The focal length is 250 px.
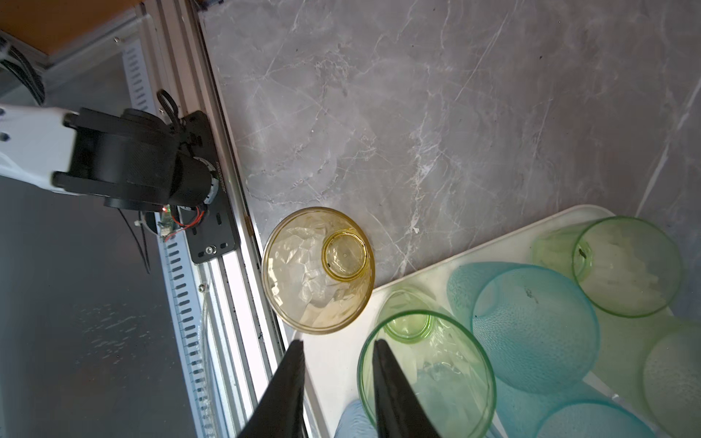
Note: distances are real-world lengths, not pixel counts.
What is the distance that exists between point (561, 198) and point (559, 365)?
0.615 feet

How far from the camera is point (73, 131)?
201 mm

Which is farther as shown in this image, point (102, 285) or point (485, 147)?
point (102, 285)

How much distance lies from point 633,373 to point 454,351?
0.452 feet

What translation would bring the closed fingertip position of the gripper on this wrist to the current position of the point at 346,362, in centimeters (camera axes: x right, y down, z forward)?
(0.6, 12.0, 20.3)

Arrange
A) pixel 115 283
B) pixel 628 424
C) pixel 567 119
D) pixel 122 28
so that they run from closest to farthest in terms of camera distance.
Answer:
1. pixel 628 424
2. pixel 567 119
3. pixel 115 283
4. pixel 122 28

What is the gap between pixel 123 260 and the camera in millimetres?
366

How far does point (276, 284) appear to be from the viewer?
179 mm

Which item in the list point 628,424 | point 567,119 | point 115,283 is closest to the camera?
point 628,424

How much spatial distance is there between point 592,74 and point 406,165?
228 millimetres

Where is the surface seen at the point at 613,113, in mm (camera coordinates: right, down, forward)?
(303, -103, 274)

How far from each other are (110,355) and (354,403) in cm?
35.7

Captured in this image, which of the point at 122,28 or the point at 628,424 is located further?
the point at 122,28

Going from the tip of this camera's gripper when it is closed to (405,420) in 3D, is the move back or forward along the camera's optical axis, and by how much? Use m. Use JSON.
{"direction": "back", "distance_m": 0.034}

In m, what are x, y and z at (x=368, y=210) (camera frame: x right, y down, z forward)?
(0.033, -0.002, 0.311)

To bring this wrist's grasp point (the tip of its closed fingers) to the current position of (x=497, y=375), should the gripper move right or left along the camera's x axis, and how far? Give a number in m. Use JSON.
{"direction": "right", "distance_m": 0.107}

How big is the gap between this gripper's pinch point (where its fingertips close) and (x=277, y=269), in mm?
98

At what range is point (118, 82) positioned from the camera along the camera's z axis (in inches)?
15.65

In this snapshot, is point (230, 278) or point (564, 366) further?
point (230, 278)

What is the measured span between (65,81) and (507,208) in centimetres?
70.3

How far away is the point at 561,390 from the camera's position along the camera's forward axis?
6.32 inches

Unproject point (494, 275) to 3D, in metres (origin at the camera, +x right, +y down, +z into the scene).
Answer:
(0.108, 0.043, 0.175)

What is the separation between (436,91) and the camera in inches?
12.17

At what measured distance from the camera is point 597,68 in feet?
0.919

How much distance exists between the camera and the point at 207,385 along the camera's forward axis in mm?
327

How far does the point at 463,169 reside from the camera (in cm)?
29.6

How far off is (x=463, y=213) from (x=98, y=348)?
540 mm
